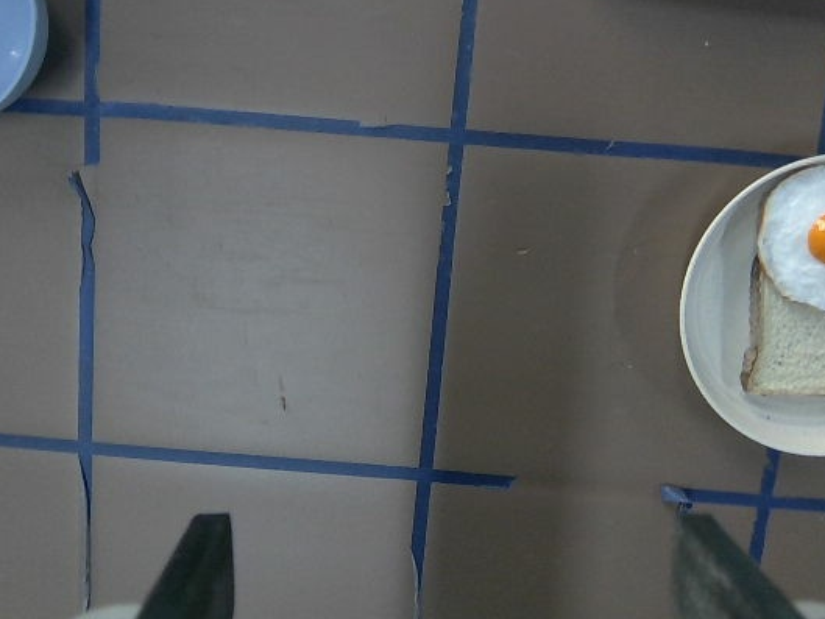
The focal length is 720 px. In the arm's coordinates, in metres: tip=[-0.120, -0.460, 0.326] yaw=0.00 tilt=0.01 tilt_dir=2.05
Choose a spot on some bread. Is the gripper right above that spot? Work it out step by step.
Bread: at (811, 351)
Spot straight below the gripper: (415, 307)
Offset right in the picture ≈ 0.257 m
Offset up in the picture ≈ -0.031 m
Picture right, in the arm's axes = (cos(yaw), sin(yaw)) = (cos(0.00), sin(0.00)) = (1.000, 0.000)
Picture up, in the arm's axes = (-sin(yaw), cos(yaw)) = (0.000, 1.000)
Move = offset right × picture right + offset up × picture up = 0.257 × (1.000, 0.000) + (-0.031) × (0.000, 1.000) = (0.257, -0.031) m
New position = tip + move = (-0.120, -0.460) + (0.257, -0.031) = (0.137, -0.491) m
Distance to move = √(0.257² + (-0.031)²) = 0.259 m
Lined up (within 0.02 m)? 0.259 ≥ 0.02, so no
